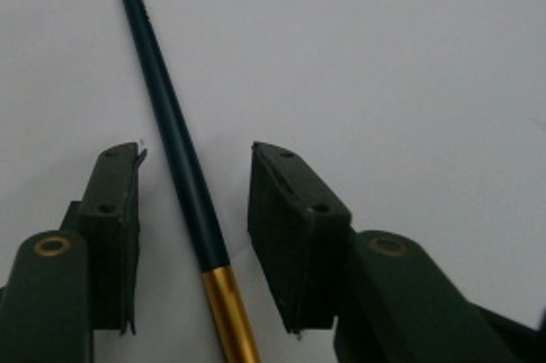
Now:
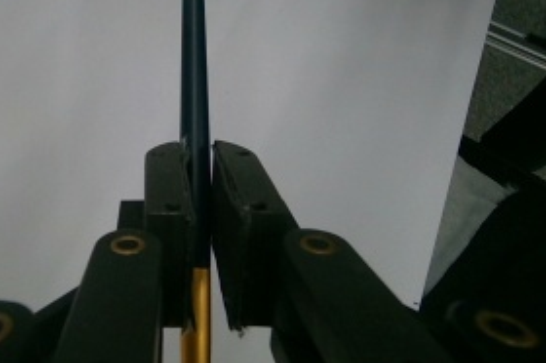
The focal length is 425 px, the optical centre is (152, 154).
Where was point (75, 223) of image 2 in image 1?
[248, 99]
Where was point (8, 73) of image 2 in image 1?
out of view
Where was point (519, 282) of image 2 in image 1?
out of view
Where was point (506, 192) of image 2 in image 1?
out of view
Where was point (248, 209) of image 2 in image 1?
on the gripper
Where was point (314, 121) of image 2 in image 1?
out of view
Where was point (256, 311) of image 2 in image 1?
on the gripper
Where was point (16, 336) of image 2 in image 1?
on the gripper
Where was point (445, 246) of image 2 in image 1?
out of view
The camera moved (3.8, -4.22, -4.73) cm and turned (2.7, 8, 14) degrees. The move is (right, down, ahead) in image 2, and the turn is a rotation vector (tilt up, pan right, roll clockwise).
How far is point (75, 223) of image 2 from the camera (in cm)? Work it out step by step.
In image 1: (248, 99)
Lens distortion: small
Corrected for the turn = (248, 99) rotated by (-2.7, -8, -14) degrees = (174, 106)
Disparity in y = 106 − 223 = -117 px
Pixels from centre = 106 − 154 = -48 px
Depth = (focal length × move down − pixels from centre × move ahead) ÷ disparity = (425 × (-4.22) − (-48) × (-4.73)) ÷ (-117) = (-1793.5 − 227.04) ÷ (-117) = -2020.54 ÷ (-117) = 17.3 cm
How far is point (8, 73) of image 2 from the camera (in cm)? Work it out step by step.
In image 1: out of view, so can't triangulate
Estimated depth ≈ 19.7 cm
